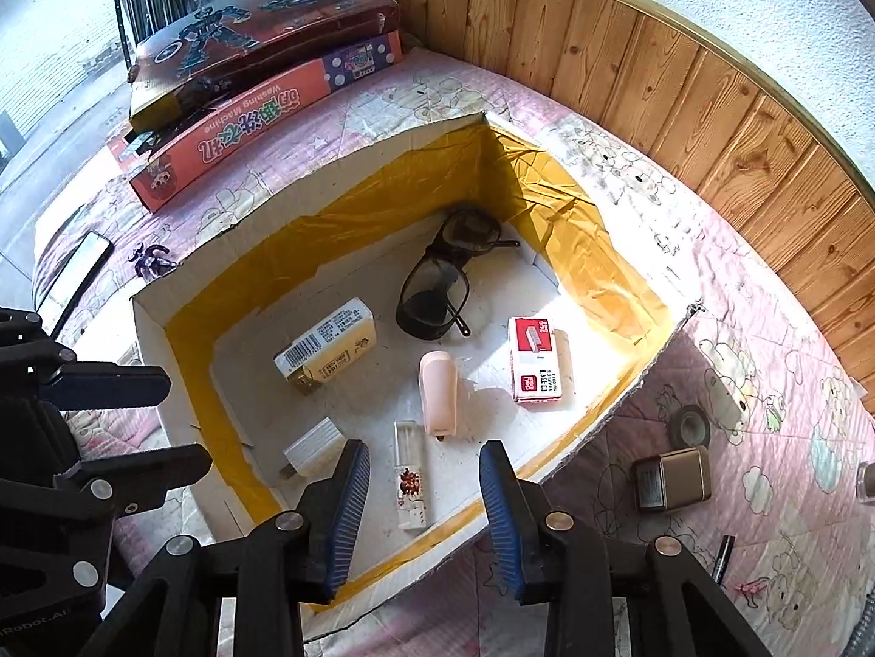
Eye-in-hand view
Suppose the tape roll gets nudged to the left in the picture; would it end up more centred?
yes

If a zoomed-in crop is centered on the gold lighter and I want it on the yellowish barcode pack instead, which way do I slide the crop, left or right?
left

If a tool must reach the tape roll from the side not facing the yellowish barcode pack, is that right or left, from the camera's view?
right

